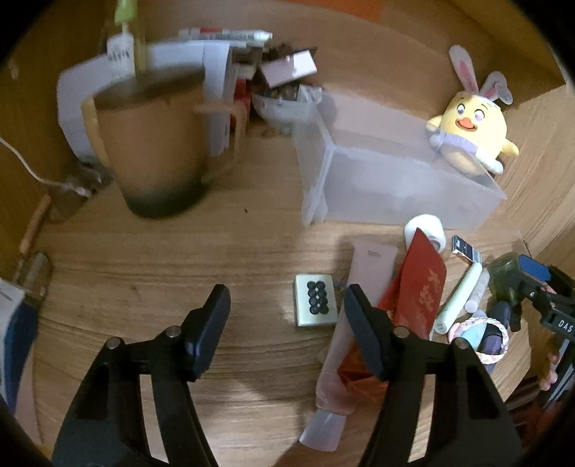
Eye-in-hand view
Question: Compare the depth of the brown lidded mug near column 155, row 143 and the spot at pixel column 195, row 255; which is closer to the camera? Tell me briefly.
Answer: The brown lidded mug near column 155, row 143 is closer to the camera.

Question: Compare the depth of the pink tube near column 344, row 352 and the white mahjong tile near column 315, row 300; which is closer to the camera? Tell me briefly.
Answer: The pink tube is closer to the camera.

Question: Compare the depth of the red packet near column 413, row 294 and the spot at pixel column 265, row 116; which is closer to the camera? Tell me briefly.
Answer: The red packet near column 413, row 294 is closer to the camera.

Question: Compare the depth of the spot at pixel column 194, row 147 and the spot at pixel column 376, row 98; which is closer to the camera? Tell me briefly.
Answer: The spot at pixel column 194, row 147 is closer to the camera.

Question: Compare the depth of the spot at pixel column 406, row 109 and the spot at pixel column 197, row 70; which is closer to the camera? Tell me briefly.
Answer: The spot at pixel column 197, row 70 is closer to the camera.

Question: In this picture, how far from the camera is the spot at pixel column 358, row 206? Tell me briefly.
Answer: Approximately 18.0 cm.

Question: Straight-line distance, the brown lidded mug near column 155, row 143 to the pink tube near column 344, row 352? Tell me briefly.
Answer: Best guess: 17.3 cm.

